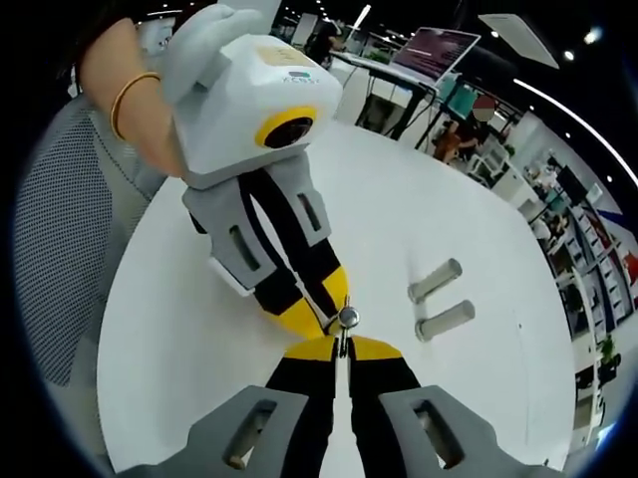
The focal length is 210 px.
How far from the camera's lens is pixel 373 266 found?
0.736 ft

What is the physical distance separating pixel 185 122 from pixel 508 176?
3.690m

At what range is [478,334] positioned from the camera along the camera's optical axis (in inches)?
8.48

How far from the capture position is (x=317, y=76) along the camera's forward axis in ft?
0.200

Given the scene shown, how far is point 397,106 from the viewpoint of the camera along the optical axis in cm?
172.9

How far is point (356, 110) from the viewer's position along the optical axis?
65.15 inches

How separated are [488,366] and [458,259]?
6.81 inches

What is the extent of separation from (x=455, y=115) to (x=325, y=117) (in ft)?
5.839

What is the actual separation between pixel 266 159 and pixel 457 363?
26.6 cm

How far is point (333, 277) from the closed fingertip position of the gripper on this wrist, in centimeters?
4.2

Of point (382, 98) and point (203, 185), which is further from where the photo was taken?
point (382, 98)

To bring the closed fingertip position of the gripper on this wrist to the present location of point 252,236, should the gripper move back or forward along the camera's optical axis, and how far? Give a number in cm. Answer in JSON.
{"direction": "back", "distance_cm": 1.8}

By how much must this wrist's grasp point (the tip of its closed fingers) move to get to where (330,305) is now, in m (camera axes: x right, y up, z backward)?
(-0.005, 0.020, -0.013)

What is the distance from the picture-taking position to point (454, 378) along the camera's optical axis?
17.0 centimetres

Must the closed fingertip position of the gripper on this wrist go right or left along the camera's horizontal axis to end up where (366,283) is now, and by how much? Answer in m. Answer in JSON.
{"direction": "right", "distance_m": 0.031}

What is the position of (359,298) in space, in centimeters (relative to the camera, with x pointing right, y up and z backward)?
(2.6, -5.2, -19.6)

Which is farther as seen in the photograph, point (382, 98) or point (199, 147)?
point (382, 98)

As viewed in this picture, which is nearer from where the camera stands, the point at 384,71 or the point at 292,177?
the point at 292,177

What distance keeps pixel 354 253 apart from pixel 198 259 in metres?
0.157

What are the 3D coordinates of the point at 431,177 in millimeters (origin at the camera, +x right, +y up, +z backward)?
(223, 149, -424)

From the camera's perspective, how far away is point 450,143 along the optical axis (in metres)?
1.677

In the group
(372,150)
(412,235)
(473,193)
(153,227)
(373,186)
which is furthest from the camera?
(473,193)

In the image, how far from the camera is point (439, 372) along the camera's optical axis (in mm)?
171

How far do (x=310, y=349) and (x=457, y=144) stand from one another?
2.219 metres

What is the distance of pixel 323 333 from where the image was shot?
13.0 centimetres

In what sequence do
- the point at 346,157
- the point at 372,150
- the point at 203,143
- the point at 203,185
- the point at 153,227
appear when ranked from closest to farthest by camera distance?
the point at 203,143
the point at 203,185
the point at 153,227
the point at 346,157
the point at 372,150

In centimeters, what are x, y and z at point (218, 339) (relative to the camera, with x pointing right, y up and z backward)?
(-8.7, -7.4, -13.4)
